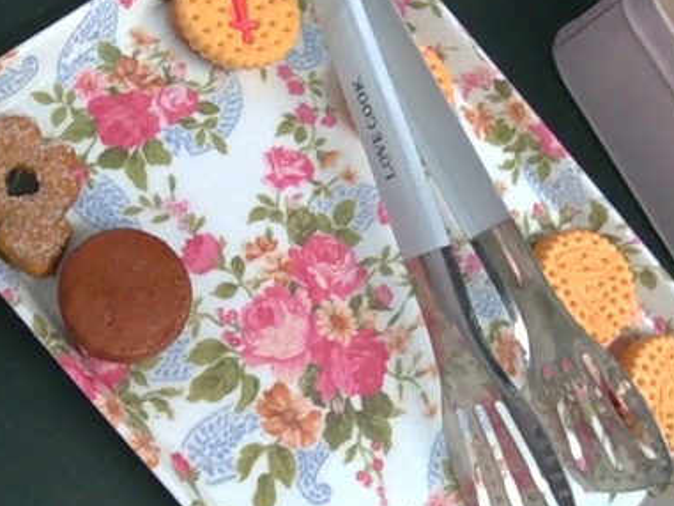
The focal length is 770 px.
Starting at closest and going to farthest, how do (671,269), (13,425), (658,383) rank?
(13,425) → (658,383) → (671,269)

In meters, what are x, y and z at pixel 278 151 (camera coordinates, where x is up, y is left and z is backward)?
(0.039, 0.023, -0.298)

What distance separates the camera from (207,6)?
0.286 meters

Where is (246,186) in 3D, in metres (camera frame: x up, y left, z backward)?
(0.025, 0.035, -0.289)

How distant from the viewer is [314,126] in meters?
0.307

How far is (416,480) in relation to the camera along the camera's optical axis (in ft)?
0.942

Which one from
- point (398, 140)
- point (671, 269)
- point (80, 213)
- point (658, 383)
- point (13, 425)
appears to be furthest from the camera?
point (671, 269)

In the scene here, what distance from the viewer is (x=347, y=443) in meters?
0.280

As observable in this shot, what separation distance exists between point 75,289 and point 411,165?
0.125 meters

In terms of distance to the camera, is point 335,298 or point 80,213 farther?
point 335,298

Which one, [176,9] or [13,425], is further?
[176,9]

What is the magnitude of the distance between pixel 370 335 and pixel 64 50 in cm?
15.3

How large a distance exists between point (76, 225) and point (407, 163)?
0.390ft

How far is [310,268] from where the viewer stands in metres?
0.291

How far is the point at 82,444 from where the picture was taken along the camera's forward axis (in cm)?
24.5

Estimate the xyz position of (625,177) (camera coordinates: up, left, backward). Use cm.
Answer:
(3.3, -12.7, -36.5)

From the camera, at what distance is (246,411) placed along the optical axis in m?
0.268

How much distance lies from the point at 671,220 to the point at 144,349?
24.2cm

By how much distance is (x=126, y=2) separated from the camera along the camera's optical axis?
280 mm

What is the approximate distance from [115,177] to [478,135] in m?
0.156

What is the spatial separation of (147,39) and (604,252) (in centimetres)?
20.3

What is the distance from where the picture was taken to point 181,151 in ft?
0.928

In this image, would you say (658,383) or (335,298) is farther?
(658,383)
